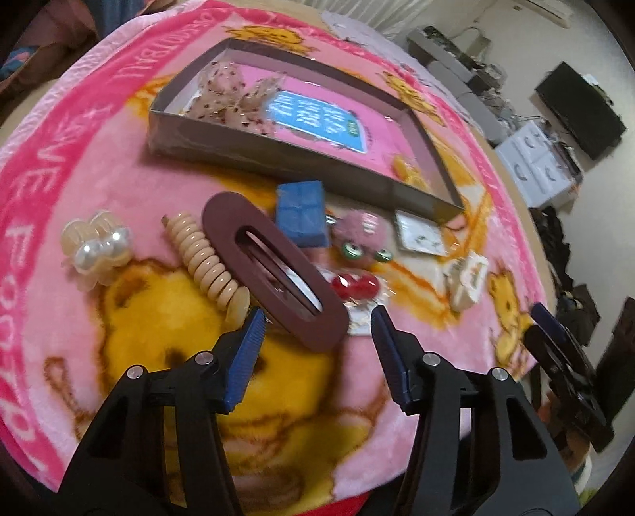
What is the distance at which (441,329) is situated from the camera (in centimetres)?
18.3

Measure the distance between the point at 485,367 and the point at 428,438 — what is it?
0.235m

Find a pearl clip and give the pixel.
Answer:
(97, 246)

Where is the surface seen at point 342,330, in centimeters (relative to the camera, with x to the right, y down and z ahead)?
(1.3, 4.0, 12.3)

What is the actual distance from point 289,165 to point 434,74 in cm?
250.2

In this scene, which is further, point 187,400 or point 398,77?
point 398,77

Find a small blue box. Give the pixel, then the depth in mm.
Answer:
[301, 212], 146 mm

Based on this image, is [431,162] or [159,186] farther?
[431,162]

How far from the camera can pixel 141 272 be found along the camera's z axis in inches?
4.31

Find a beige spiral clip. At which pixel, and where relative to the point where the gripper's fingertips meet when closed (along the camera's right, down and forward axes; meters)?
(206,261), offset (-0.055, -0.030, -0.015)

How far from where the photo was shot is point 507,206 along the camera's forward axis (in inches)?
18.56

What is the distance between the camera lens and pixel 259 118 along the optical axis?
173 mm

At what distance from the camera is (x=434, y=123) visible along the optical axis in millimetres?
471

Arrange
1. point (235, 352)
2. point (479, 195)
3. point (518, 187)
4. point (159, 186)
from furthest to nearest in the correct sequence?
point (518, 187)
point (479, 195)
point (159, 186)
point (235, 352)

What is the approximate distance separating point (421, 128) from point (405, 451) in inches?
15.14

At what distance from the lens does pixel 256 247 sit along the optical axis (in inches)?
4.90

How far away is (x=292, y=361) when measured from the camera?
0.124 meters

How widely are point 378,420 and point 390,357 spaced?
85mm

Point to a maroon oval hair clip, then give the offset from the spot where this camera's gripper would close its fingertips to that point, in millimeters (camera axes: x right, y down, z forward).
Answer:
(274,261), offset (-21, -30, -8)

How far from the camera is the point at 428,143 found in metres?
0.289

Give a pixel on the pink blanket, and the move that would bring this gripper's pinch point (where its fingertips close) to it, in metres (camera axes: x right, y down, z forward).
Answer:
(131, 186), offset (-0.126, -0.080, -0.003)

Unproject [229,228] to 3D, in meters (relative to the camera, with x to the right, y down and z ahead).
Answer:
(-0.046, -0.013, 0.124)
